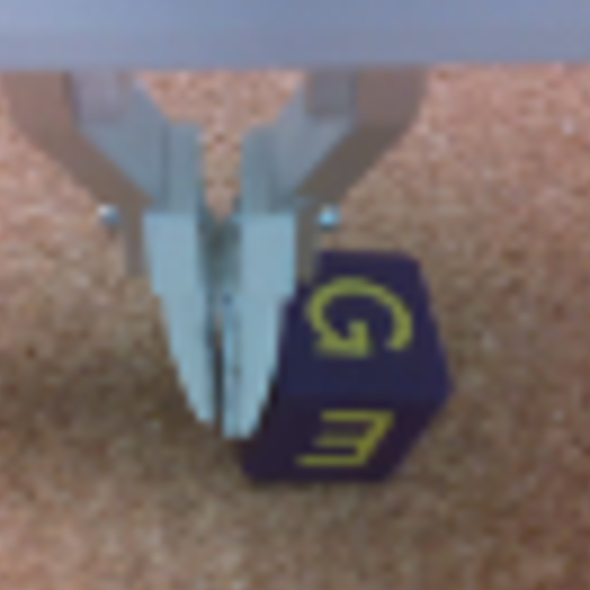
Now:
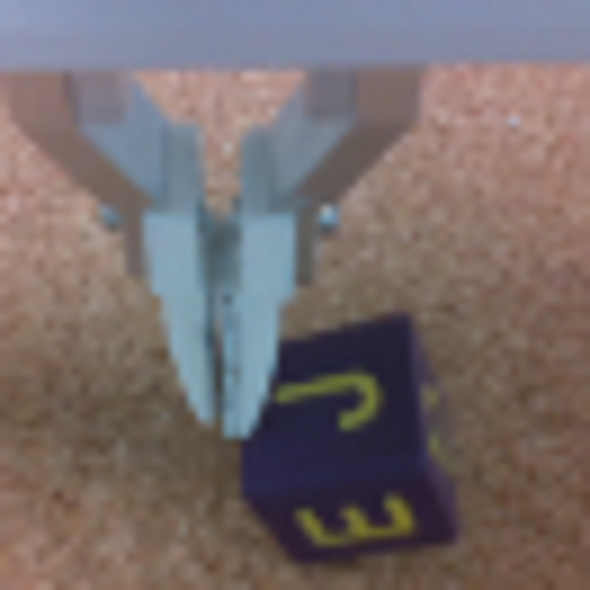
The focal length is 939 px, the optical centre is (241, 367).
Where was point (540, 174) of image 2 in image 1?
out of view
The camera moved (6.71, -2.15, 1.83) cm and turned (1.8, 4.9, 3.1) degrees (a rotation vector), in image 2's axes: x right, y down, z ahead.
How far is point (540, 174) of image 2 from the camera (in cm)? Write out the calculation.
Match in image 1: out of view, so can't triangulate
Depth ≈ 26.3 cm
